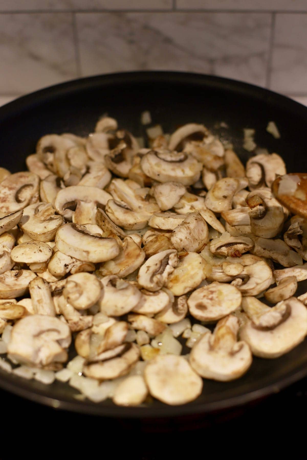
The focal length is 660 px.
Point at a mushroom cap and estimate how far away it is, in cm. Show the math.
Position in the image: (172, 380)
Opposite edges: (146, 365), (199, 394)
Apparent span = √((199 − 146)² + (394 − 365)²) = 60 px
Actual span ≈ 4.1 cm
Depth = focal length × actual span ÷ apparent span = 660 × 4.1 ÷ 60 = 45.1 cm
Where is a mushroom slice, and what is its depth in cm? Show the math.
Position in the image: (221, 353)
Opposite edges: (206, 378), (238, 321)
Apparent span = √((238 − 206)² + (378 − 321)²) = 65 px
Actual span ≈ 4.5 cm
Depth = focal length × actual span ÷ apparent span = 660 × 4.5 ÷ 65 = 45.7 cm
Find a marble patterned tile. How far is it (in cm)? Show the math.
Position in the image: (175, 43)
Opposite edges: (78, 40), (267, 46)
Apparent span = √((267 − 78)² + (46 − 40)²) = 189 px
Actual span ≈ 19.3 cm
Depth = focal length × actual span ÷ apparent span = 660 × 19.3 ÷ 189 = 67.4 cm
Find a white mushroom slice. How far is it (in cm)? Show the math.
Position in the image: (85, 243)
Opposite edges: (55, 235), (117, 254)
Apparent span = √((117 − 55)² + (254 − 235)²) = 65 px
Actual span ≈ 5.0 cm
Depth = focal length × actual span ÷ apparent span = 660 × 5.0 ÷ 65 = 50.8 cm
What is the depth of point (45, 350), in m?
0.457
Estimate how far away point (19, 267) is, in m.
0.528
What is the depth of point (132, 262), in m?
0.512
